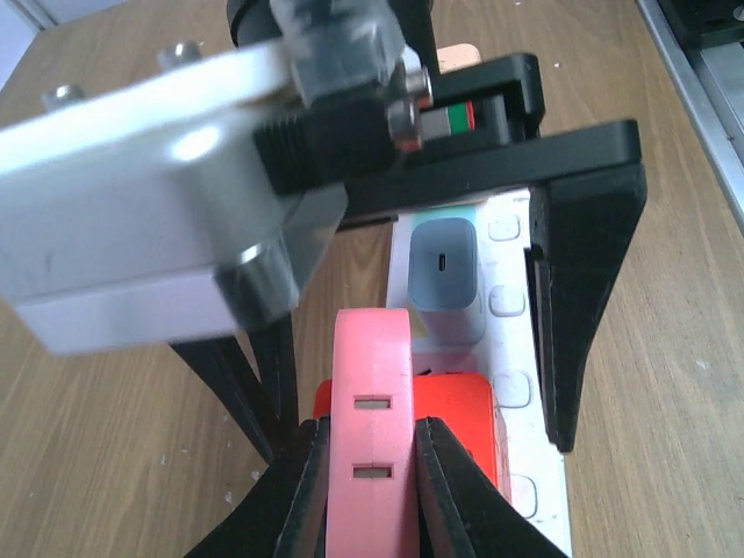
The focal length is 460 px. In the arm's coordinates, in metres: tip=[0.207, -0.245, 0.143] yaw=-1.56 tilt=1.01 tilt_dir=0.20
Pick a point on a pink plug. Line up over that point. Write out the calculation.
Pink plug: at (370, 372)
Going straight down, the gripper lands at: (373, 447)
Offset right in the picture ≈ 0.003 m
Offset up in the picture ≈ 0.013 m
Picture right, in the arm's axes = (cos(yaw), sin(yaw)) = (cos(-1.56), sin(-1.56)) = (0.011, -1.000)
Picture up, in the arm's axes = (-sin(yaw), cos(yaw)) = (1.000, 0.011)
Move = offset right × picture right + offset up × picture up = 0.003 × (0.011, -1.000) + 0.013 × (1.000, 0.011) = (0.013, -0.003) m
Target = tip + move = (0.207, -0.245) + (0.013, -0.003) = (0.220, -0.248) m
Distance to move = √(0.013² + (-0.003)²) = 0.013 m
Lined up already (within 0.02 m)? 0.013 < 0.02, so yes
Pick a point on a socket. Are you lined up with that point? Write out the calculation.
Socket: at (513, 350)
Going straight down, the gripper lands at: (373, 447)
Offset right in the picture ≈ 0.035 m
Offset up in the picture ≈ 0.058 m
Picture right, in the arm's axes = (cos(yaw), sin(yaw)) = (cos(-1.56), sin(-1.56)) = (0.011, -1.000)
Picture up, in the arm's axes = (-sin(yaw), cos(yaw)) = (1.000, 0.011)
Move = offset right × picture right + offset up × picture up = 0.035 × (0.011, -1.000) + 0.058 × (1.000, 0.011) = (0.058, -0.034) m
Target = tip + move = (0.207, -0.245) + (0.058, -0.034) = (0.265, -0.279) m
Distance to move = √(0.058² + (-0.034)²) = 0.067 m
Lined up (within 0.02 m)? 0.067 ≥ 0.02, so no
